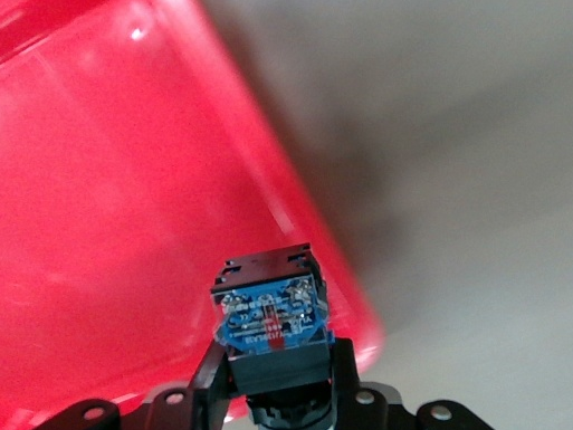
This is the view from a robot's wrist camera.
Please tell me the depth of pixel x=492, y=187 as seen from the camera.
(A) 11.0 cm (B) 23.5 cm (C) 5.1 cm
B
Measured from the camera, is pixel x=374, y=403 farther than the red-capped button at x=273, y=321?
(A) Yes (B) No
B
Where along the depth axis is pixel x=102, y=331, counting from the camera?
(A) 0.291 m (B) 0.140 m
A
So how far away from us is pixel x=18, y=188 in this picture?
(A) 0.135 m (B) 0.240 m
B
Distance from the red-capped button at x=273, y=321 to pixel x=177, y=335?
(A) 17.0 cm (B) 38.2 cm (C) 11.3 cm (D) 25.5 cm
A
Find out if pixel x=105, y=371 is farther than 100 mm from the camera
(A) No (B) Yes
B
